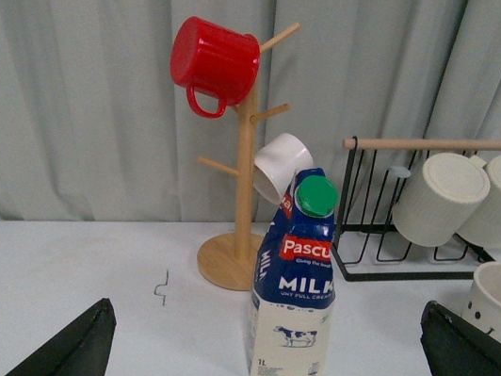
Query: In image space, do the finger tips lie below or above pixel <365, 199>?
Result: Below
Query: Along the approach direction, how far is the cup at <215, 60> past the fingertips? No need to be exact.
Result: Around 31 centimeters
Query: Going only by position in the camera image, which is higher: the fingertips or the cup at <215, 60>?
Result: The cup at <215, 60>
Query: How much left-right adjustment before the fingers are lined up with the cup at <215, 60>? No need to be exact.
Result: 2 centimeters left
